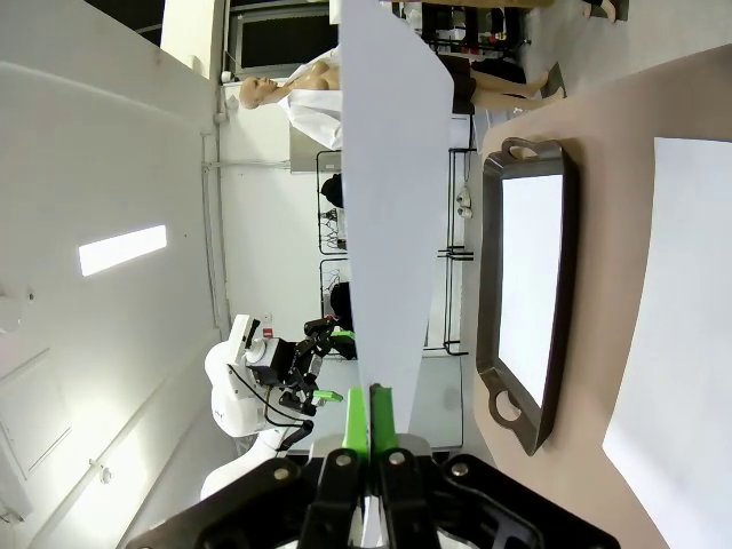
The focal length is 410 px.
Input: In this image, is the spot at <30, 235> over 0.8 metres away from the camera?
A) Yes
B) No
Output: A) Yes
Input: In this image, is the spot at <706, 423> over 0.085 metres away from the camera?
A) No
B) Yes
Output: B) Yes
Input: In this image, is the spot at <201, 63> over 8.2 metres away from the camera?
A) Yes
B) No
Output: B) No
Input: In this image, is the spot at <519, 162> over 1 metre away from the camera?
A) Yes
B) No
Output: B) No
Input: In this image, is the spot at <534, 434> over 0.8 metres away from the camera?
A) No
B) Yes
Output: A) No
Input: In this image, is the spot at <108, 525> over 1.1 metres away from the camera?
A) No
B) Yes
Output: B) Yes
